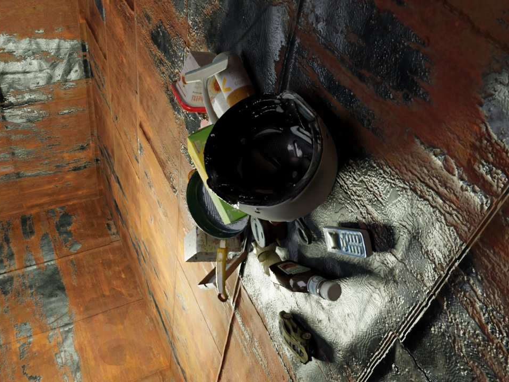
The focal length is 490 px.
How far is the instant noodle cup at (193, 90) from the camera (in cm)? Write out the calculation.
Edges: (198, 51), (186, 111)
Physical span across the view ~ 15.2 cm
Span in the image = sqrt((198 - 186)**2 + (111 - 51)**2) = 61 px
Distance = focal length * physical span / span in the image = 490 * 15.2 / 61 = 122.1 cm
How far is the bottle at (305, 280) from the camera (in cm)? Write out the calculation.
Edges: (268, 267), (340, 295)
Physical span across the view ~ 15.7 cm
Span in the image = sqrt((340 - 268)**2 + (295 - 267)**2) = 77 px
Distance = focal length * physical span / span in the image = 490 * 15.7 / 77 = 99.9 cm
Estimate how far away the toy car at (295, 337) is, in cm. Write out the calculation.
Edges: (278, 316), (312, 354)
Physical span across the view ~ 12.1 cm
Span in the image = sqrt((312 - 278)**2 + (354 - 316)**2) = 51 px
Distance = focal length * physical span / span in the image = 490 * 12.1 / 51 = 116.3 cm
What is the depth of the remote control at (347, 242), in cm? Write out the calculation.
Edges: (324, 239), (371, 244)
Physical span across the view ~ 8.4 cm
Span in the image = sqrt((371 - 324)**2 + (244 - 239)**2) = 47 px
Distance = focal length * physical span / span in the image = 490 * 8.4 / 47 = 87.6 cm
